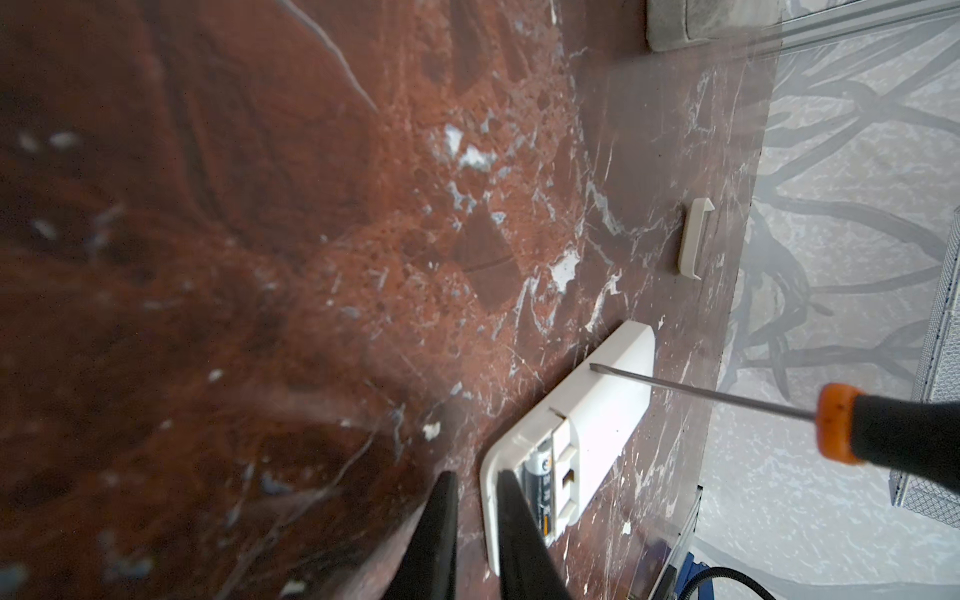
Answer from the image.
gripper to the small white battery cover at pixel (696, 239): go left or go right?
To center on the small white battery cover at pixel (696, 239), the arm must translate right.
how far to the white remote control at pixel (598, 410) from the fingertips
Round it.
Distance from the claw tips to the white remote control at pixel (598, 410) is estimated at 7cm.
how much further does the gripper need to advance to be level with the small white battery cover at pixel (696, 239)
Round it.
The fingertips would come level with the small white battery cover at pixel (696, 239) after a forward move of 18cm.
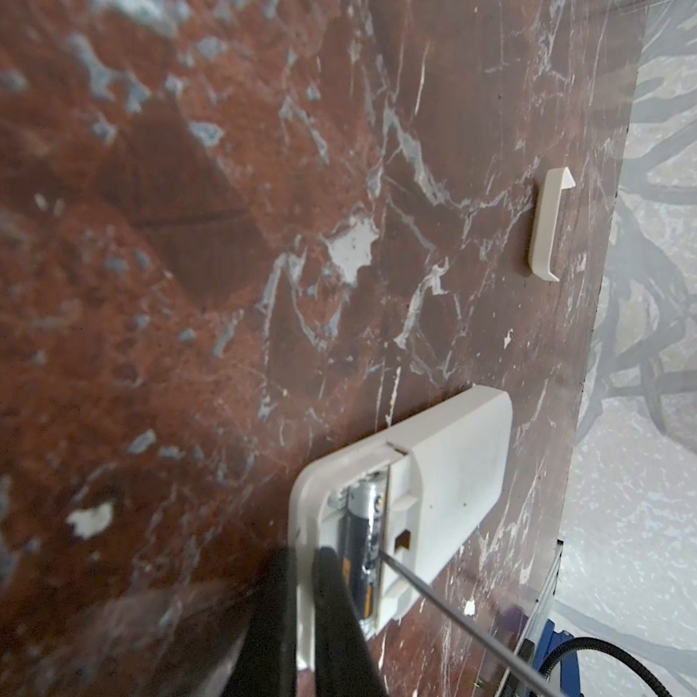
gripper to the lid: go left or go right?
To center on the lid, the arm must translate right.
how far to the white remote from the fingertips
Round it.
Distance from the claw tips to the white remote is estimated at 7cm.
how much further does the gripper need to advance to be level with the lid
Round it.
The fingertips would come level with the lid after a forward move of 16cm.
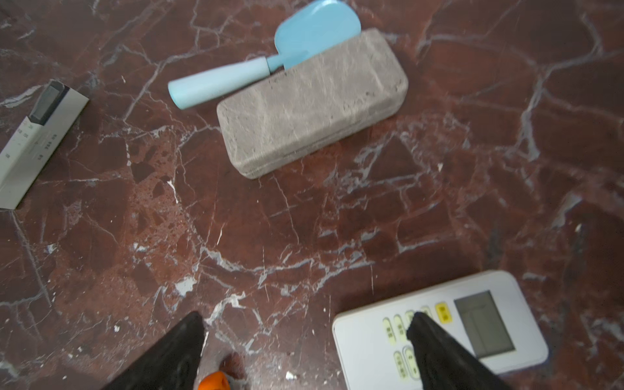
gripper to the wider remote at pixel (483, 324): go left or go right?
To center on the wider remote, the arm must translate right.
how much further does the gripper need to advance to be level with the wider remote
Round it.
The fingertips would come level with the wider remote after a forward move of 4cm.
